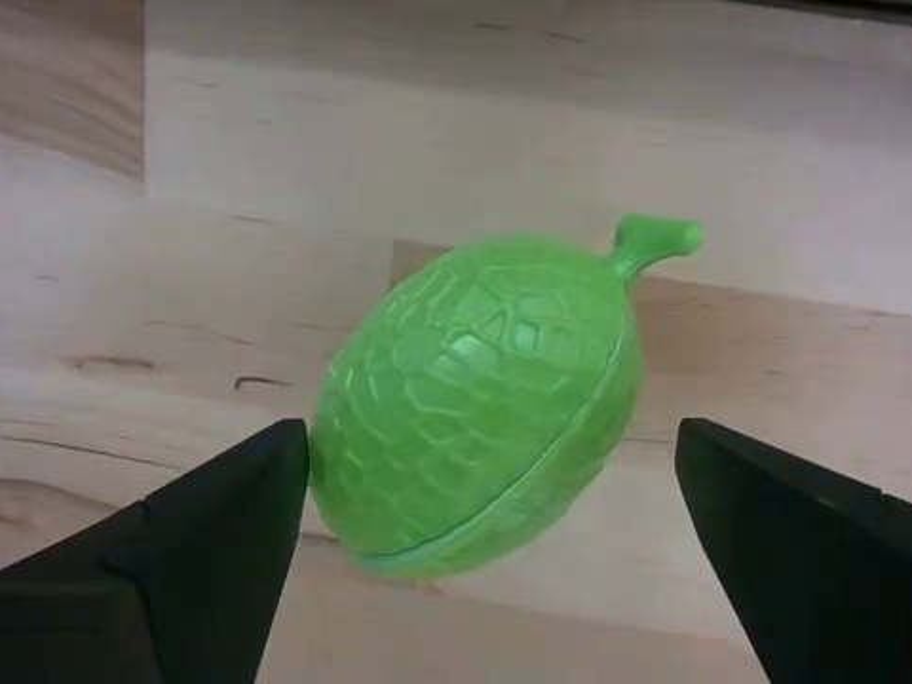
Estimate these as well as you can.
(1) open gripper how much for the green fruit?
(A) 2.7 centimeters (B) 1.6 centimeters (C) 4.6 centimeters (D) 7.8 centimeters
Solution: (C)
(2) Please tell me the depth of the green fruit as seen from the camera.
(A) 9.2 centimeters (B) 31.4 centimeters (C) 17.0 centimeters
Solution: (A)
